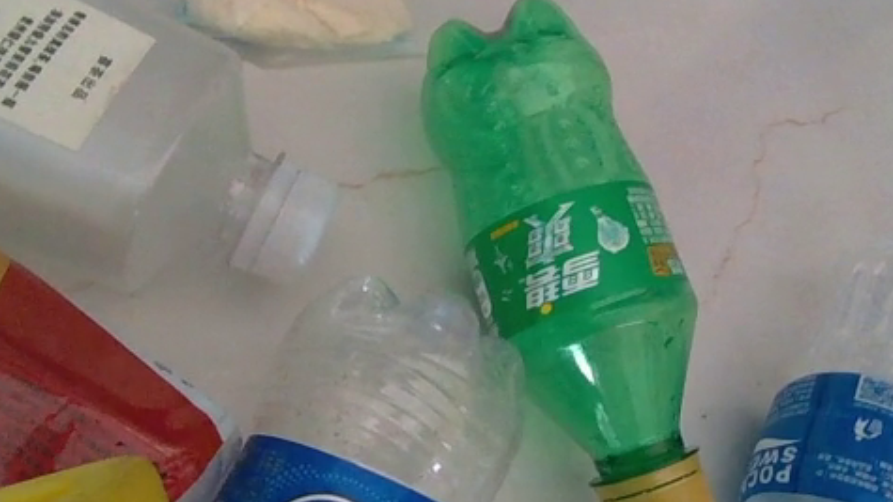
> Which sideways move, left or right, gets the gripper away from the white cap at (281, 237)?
right
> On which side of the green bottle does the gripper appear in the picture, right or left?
left
